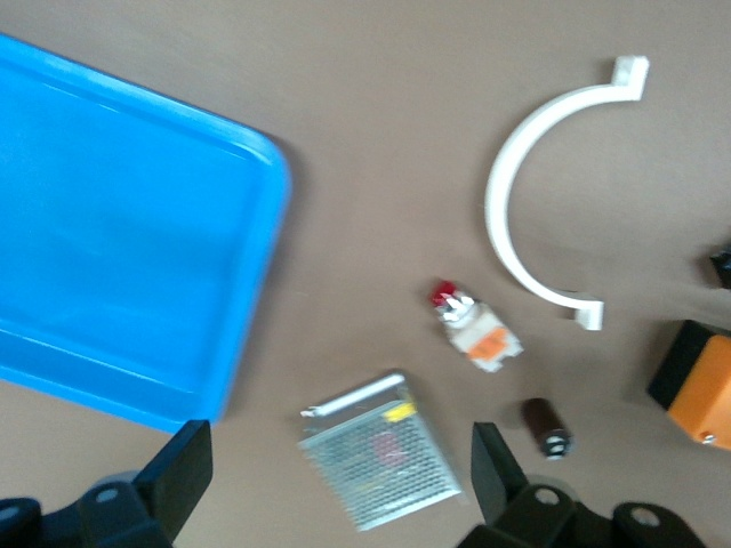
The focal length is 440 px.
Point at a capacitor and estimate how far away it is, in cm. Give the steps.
Position in the image: (554, 440)
Edge pixels: (532, 399), (563, 456)
Size in pixels = √((563 − 532)² + (456 − 399)²) = 65 px
Physical size ≈ 5.2 cm
Depth = focal length × physical size / size in pixels = 440 × 5.2 / 65 = 35.2 cm
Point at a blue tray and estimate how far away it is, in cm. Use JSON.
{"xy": [143, 200], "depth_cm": 34.6}
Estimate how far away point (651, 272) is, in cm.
35.8
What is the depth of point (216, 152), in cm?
33.3
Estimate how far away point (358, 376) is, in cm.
39.2
